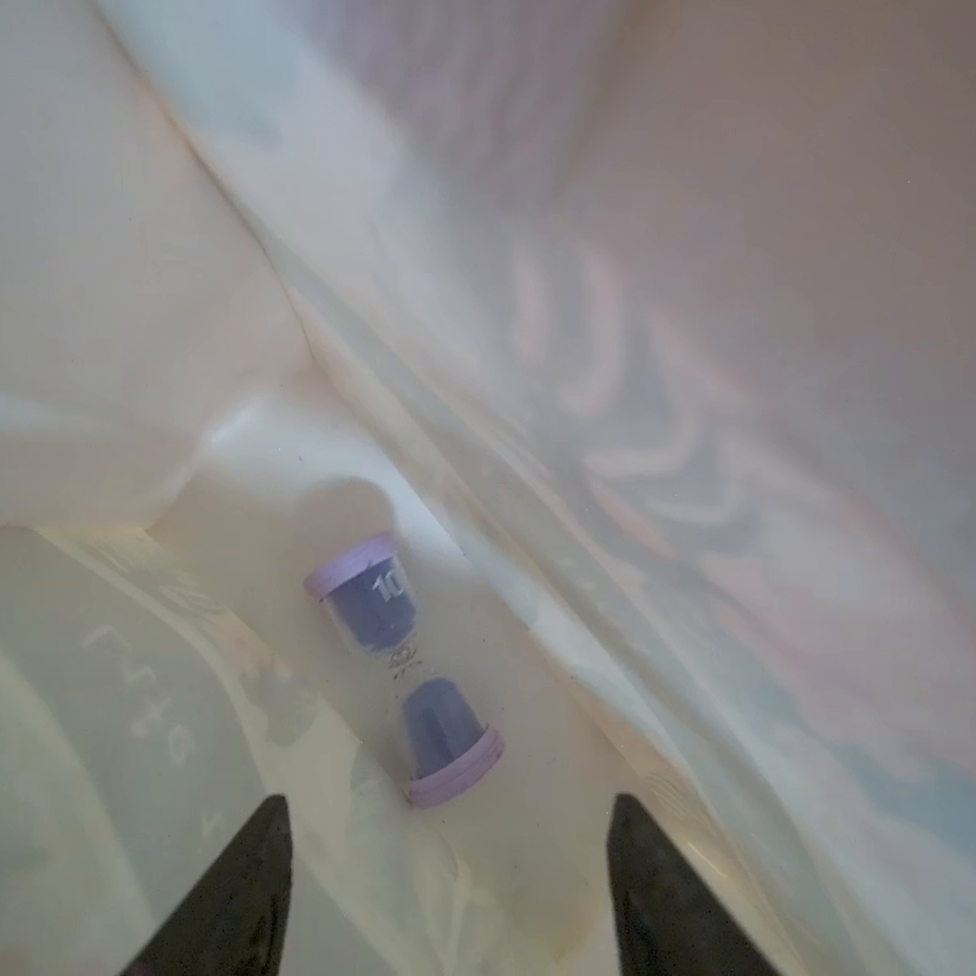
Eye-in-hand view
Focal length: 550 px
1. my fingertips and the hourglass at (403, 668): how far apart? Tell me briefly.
It's 15.5 centimetres.
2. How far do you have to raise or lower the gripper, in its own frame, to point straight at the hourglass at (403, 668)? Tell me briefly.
Move 8.6 centimetres down.
